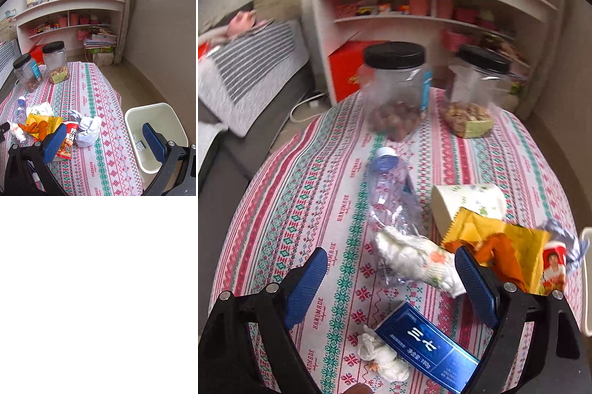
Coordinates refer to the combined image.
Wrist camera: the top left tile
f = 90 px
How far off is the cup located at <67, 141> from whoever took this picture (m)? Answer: 0.162 m.
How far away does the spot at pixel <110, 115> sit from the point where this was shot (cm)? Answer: 28.2 cm.
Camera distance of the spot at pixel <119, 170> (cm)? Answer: 17.2 cm.
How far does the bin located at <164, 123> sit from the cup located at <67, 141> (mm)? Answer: 385 mm.
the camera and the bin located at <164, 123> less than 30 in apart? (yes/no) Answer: Yes.
